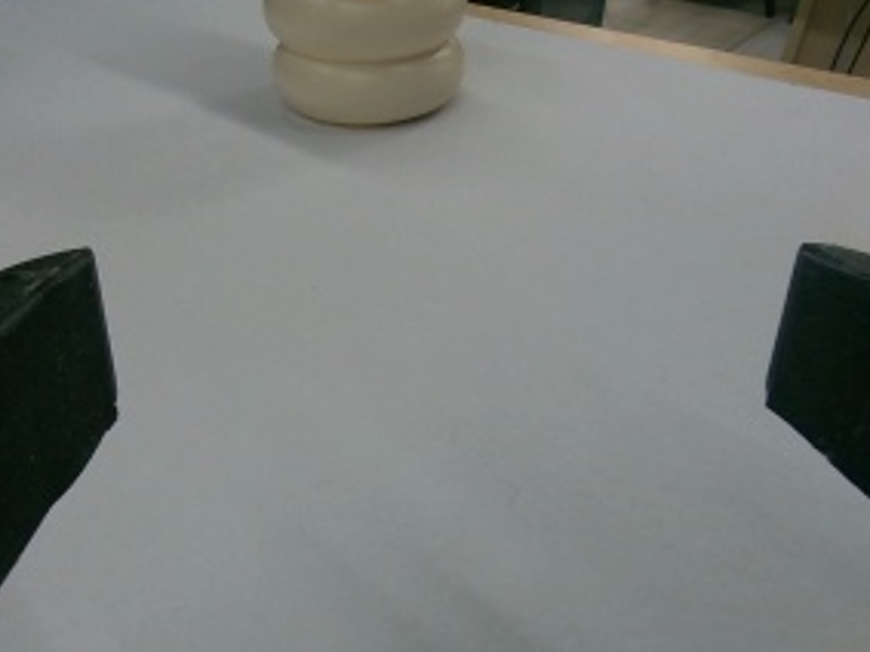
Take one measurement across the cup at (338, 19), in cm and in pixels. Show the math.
Real span ≈ 9.5 cm
Opposite edges: (265, 19), (459, 19)
Apparent span = 459 − 265 = 194 px
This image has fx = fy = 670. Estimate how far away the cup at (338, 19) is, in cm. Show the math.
Depth = focal length × real span ÷ apparent span = 670 × 9.5 ÷ 194 = 32.8 cm
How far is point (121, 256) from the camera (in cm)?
25.1
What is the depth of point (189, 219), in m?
0.27
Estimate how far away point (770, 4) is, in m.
2.99
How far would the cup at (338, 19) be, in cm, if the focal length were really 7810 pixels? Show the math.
Depth = focal length × real span ÷ apparent span = 7810 × 9.5 ÷ 194 = 382.4 cm
